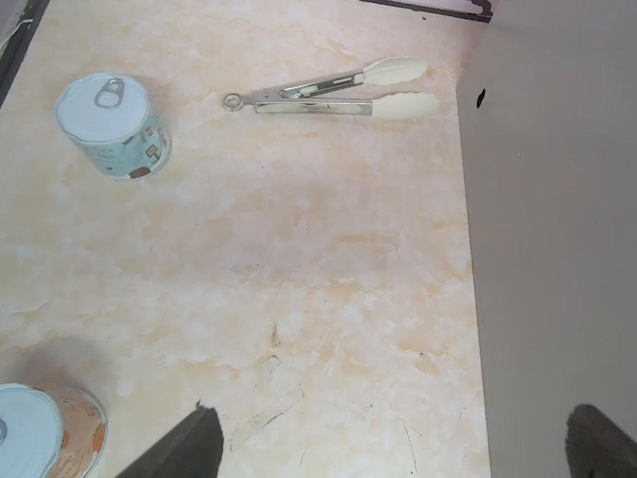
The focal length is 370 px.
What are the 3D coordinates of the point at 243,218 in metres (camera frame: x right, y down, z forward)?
(-0.073, -0.021, 0.404)

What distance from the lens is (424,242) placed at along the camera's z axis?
1.305 feet

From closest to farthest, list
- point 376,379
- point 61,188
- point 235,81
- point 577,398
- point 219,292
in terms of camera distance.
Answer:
point 577,398
point 376,379
point 219,292
point 61,188
point 235,81

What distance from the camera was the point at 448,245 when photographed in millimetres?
398

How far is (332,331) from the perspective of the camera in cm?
36.4

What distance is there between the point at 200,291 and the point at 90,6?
36.9 cm

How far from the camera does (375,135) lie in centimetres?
44.6

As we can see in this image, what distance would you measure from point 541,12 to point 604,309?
0.24 m

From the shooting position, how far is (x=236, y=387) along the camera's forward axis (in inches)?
13.72

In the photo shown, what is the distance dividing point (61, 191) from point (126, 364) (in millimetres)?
175

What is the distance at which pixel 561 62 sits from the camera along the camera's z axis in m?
0.25

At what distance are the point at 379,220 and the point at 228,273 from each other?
164 millimetres

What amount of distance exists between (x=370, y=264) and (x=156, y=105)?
292 mm

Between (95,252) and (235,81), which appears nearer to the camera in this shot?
(95,252)

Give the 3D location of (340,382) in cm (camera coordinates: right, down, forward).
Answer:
(2.4, 12.3, 34.9)

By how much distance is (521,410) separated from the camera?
10.96 inches

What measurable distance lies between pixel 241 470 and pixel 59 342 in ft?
0.60

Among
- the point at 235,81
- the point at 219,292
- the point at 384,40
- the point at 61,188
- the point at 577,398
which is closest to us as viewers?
the point at 577,398

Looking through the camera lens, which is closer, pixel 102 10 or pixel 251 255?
pixel 251 255

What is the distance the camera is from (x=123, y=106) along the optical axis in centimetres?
37.5

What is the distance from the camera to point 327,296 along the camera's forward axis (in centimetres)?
37.7

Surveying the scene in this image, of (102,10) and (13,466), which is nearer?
(13,466)

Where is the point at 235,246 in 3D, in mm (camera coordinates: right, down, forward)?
(-78, 6, 394)
